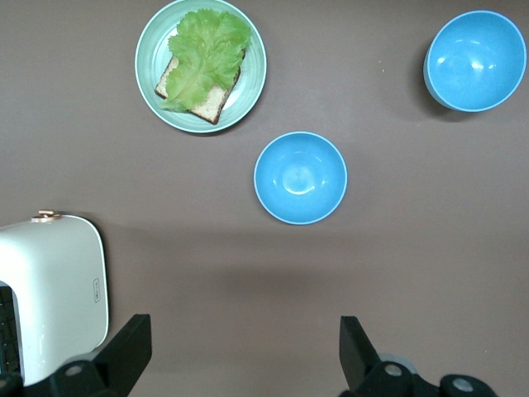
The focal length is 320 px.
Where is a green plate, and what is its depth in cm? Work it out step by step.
Location: (153, 54)
Opposite edges: (135, 66), (266, 66)
Size in the image = 266 - 135 = 131 px
Real size: about 20.1 cm
Distance = focal length * real size / size in the image = 320 * 20.1 / 131 = 49.1 cm
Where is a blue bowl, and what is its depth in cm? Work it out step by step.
Location: (300, 174)
Opposite edges: (300, 131), (300, 224)
Size in the image = 224 - 131 = 93 px
Real size: about 13.8 cm
Distance = focal length * real size / size in the image = 320 * 13.8 / 93 = 47.5 cm
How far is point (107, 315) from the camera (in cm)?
53.5
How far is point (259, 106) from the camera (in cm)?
50.9
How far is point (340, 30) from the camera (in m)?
0.492
